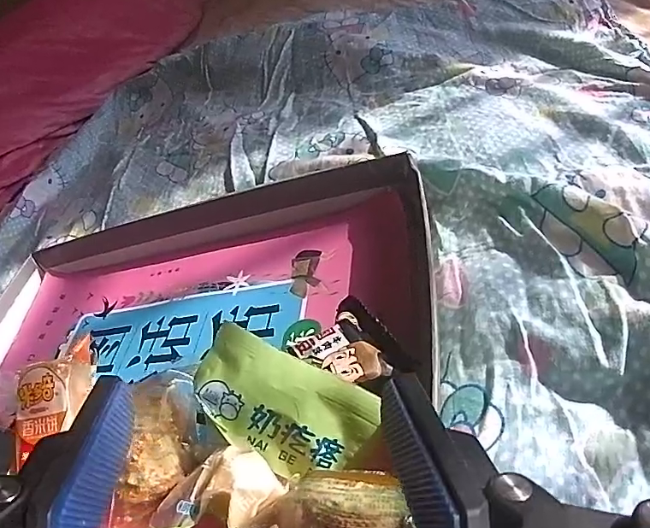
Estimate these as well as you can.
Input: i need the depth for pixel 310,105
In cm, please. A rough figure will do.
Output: Its depth is about 50 cm.
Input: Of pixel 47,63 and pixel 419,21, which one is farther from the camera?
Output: Pixel 47,63 is more distant.
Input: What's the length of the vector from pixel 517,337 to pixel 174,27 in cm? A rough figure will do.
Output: 101 cm or so.
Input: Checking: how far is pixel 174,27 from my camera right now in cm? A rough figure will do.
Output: 98 cm.
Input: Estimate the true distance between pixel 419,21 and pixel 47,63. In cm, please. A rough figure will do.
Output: approx 61 cm
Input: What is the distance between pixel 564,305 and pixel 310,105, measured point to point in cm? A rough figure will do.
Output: That's roughly 36 cm.
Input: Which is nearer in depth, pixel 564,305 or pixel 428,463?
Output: The closer one is pixel 428,463.
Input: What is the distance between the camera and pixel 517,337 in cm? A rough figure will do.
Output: Its depth is about 21 cm.
